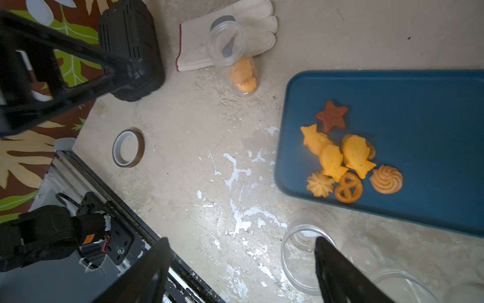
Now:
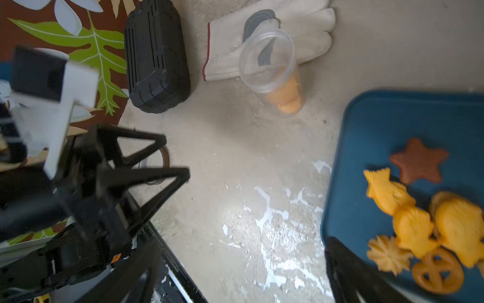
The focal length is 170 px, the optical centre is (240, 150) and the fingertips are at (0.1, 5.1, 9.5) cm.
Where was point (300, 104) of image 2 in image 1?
[255, 85]
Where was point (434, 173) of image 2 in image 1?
[341, 122]
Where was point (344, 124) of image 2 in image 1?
[286, 96]
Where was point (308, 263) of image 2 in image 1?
[267, 206]
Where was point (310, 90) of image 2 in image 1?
[263, 75]
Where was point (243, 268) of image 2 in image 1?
[216, 223]
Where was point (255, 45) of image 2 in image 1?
[218, 33]
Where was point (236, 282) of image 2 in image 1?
[210, 237]
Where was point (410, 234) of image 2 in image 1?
[329, 163]
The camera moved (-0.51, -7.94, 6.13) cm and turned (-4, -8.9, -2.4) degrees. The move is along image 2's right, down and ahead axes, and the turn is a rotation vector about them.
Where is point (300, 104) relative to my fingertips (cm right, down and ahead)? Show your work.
Same point in image 1: (255, 85)
Lens distortion: small, but non-square pixels can throw off triangulation
Depth ≈ 26.6 cm
Right of the camera ≈ 9.3 cm
Down from the camera ≈ -6.7 cm
From the fingertips = (right, down, depth) − fingertips = (9.3, -6.7, 26.6) − (0.1, 5.1, 9.5) = (9.2, -11.8, 17.1) cm
Is that point where the fingertips would close? no
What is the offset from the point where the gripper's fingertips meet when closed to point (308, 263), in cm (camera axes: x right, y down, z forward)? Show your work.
Same point in image 1: (267, 206)
Lens distortion: small
With the camera's turn undone = (267, 206) rotated by (4, 8.9, 2.4) degrees = (292, 197)
Shift in y = 197 − 263 = -66 px
Pixels from centre = 197 − 150 = 47 px
Depth = (focal length × move down − pixels from centre × move ahead) / shift = (170 × (-7.94) − 47 × 6.13) / (-66) = (-1349.8 − 288.11) / (-66) = -1637.91 / (-66) = 24.8 cm
Right of the camera ≈ 9.9 cm
Down from the camera ≈ 15.4 cm
From the fingertips = (right, down, depth) − fingertips = (9.9, 15.4, 24.8) − (0.1, 5.1, 9.5) = (9.8, 10.3, 15.3) cm
Is that point where the fingertips would close? no
